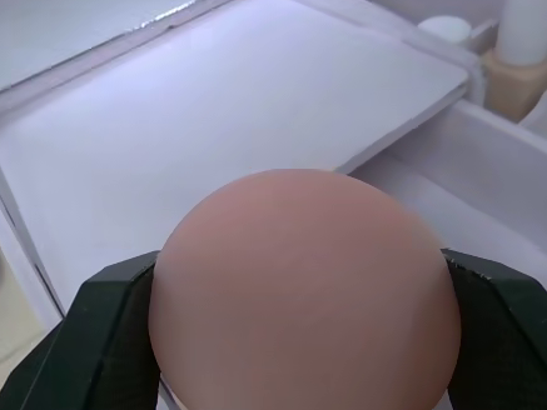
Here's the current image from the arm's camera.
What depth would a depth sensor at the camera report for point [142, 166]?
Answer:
About 18.4cm from the camera.
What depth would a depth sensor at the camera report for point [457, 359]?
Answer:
About 8.6cm from the camera.
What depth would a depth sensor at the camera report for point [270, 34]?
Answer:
About 23.1cm from the camera.
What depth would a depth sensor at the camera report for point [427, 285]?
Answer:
About 8.9cm from the camera.
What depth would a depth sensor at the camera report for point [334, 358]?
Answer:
About 8.0cm from the camera.
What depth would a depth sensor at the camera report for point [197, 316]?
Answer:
About 8.4cm from the camera.
